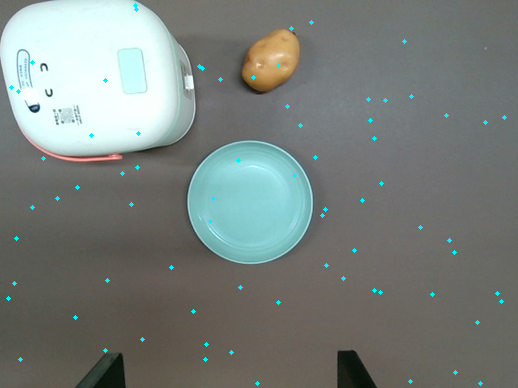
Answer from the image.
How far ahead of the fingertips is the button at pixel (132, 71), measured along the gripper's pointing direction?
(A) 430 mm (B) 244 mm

B

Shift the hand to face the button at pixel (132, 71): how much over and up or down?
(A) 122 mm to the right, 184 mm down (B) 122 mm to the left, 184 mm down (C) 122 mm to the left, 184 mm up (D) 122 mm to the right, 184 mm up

C

